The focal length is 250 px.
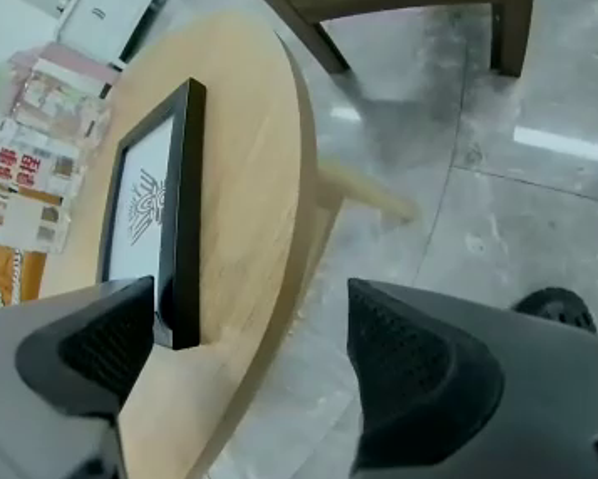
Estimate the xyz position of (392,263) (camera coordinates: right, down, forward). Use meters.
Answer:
(0.189, 0.053, 0.527)

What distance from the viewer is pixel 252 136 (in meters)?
0.115

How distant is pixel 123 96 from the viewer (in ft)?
0.829

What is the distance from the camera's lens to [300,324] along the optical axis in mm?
612

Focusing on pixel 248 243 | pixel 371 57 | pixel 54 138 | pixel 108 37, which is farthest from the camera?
pixel 108 37

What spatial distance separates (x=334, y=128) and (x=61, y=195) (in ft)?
1.984

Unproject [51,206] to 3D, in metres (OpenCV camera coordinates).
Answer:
(-0.360, -0.022, 0.265)

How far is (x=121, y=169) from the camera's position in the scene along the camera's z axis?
17.8 centimetres

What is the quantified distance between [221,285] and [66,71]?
3.048 metres

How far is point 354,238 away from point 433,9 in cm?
62.8

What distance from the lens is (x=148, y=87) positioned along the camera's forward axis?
0.205 metres

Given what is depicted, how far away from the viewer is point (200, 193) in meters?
0.130

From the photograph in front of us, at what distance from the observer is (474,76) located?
435mm

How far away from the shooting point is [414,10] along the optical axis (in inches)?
19.12

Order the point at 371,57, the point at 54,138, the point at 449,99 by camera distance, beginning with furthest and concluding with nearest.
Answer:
1. the point at 371,57
2. the point at 449,99
3. the point at 54,138

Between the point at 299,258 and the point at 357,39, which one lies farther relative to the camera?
the point at 357,39

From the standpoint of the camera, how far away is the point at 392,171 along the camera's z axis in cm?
53.2

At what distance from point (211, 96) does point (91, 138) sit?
0.263 metres

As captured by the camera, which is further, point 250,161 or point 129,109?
point 129,109

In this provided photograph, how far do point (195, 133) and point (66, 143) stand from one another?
0.289 m

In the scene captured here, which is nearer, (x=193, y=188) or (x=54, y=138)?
(x=193, y=188)

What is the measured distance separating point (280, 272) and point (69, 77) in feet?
10.028

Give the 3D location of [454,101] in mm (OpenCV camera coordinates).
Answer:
(350, -269, 462)
